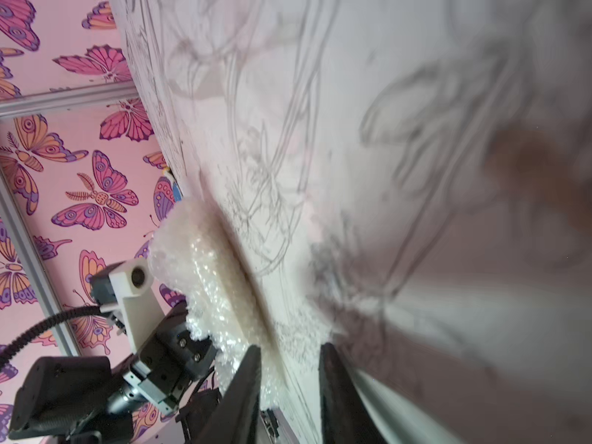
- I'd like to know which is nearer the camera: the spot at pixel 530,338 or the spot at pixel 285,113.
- The spot at pixel 530,338
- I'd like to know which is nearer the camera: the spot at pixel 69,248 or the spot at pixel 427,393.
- The spot at pixel 427,393
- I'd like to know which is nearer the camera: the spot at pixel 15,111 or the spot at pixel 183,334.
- The spot at pixel 183,334
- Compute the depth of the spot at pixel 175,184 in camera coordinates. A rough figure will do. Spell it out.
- Sixty centimetres
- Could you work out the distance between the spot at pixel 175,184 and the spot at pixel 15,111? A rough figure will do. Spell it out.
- Forty-six centimetres
